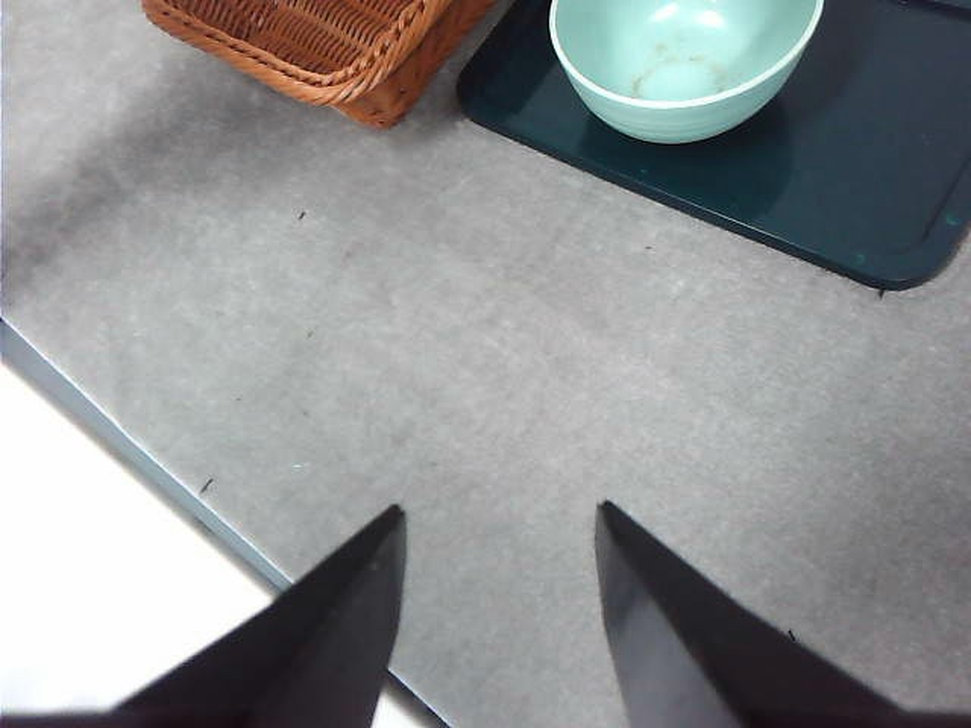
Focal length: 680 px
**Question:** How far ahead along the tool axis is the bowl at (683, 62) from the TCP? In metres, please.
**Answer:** 0.293 m

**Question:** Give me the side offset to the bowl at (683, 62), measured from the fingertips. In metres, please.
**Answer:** 0.098 m right

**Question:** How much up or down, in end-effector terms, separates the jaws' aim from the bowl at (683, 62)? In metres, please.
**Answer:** 0.088 m up

